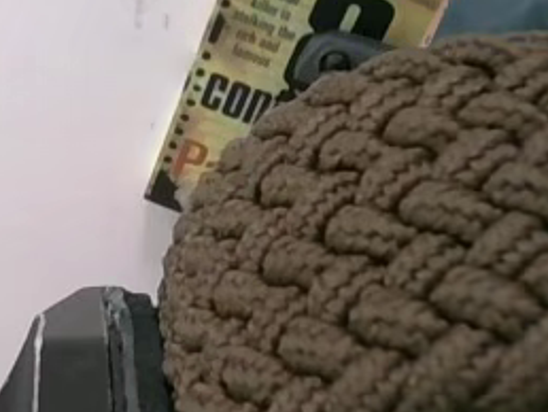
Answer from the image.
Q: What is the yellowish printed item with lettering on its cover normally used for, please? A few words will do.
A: Reading
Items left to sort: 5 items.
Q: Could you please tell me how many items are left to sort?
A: There are 5 items left to sort.
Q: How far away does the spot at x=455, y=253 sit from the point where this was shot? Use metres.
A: 0.065 metres
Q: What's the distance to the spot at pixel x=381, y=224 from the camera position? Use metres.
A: 0.066 metres
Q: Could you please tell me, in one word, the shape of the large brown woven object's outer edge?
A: Curved
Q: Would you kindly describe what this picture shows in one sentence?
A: A large brown woven object fills much of the view, partly covering a yellowish printed cover on a white surface, with a dark object at the lower left.
